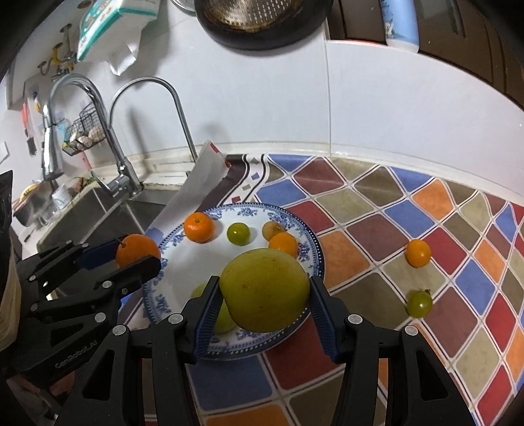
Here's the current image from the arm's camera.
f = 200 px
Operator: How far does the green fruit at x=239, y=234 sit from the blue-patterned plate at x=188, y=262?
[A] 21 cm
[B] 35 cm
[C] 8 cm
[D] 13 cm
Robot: [C]
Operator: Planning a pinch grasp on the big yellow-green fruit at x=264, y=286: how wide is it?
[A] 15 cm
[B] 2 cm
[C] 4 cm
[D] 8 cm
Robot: [C]
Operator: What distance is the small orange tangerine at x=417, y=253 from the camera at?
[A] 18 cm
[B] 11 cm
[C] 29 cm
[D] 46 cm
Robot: [A]
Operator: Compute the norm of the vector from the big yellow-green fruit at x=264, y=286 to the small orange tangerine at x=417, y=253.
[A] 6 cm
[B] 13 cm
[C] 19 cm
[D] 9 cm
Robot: [C]
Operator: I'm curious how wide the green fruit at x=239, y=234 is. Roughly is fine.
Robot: 3 cm
